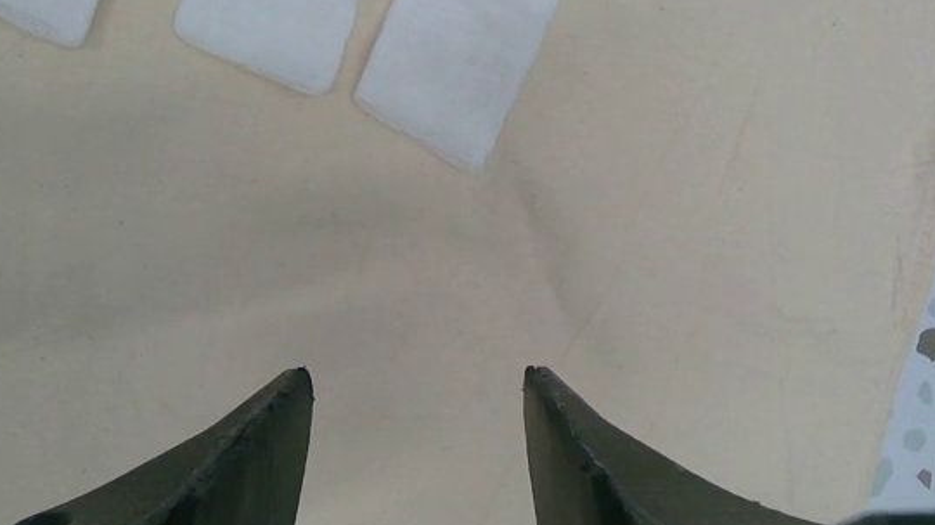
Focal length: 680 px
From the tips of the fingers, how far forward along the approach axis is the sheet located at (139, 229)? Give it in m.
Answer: 0.062 m.
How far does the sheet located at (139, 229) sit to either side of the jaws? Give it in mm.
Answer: 87 mm left.
